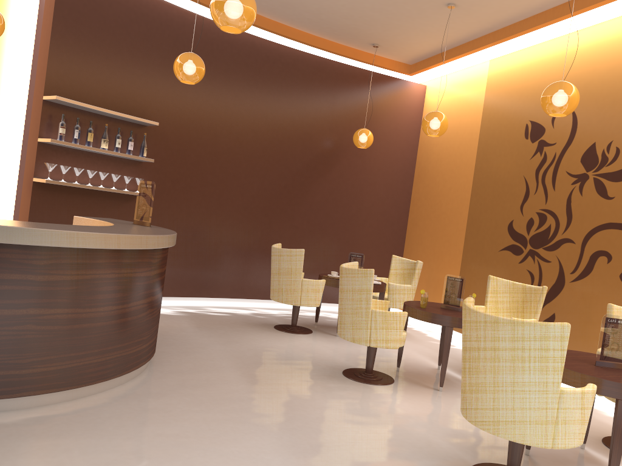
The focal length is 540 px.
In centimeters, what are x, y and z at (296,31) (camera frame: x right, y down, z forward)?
(-20, -284, 759)

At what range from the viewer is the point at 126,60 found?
250 inches

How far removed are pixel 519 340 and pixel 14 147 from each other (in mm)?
5904

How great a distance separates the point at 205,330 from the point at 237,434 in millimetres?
2711

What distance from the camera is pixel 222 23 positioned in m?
3.39

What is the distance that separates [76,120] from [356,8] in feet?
11.7

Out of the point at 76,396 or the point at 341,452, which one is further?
the point at 76,396

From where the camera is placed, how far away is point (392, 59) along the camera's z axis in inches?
330

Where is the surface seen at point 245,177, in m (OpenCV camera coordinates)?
(-0.92, -0.79, 7.61)

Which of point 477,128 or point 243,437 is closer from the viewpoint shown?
point 243,437

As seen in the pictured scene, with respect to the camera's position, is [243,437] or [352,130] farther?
[352,130]

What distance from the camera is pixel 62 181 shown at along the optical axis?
5808 millimetres

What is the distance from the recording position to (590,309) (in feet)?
18.0

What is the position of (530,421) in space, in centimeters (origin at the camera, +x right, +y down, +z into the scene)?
(113, 97, 277)

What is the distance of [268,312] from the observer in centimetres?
750

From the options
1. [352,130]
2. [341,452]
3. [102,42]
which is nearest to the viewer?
[341,452]

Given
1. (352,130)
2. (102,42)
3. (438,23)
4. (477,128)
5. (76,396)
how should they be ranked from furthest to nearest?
(352,130) > (477,128) > (438,23) > (102,42) > (76,396)

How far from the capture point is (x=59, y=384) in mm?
3346

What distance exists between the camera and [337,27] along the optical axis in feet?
24.0

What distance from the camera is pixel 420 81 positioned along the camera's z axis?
8.90m

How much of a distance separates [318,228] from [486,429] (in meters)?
5.54

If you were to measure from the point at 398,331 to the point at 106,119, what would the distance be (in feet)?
13.6

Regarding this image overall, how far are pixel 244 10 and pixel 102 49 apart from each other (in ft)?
11.4
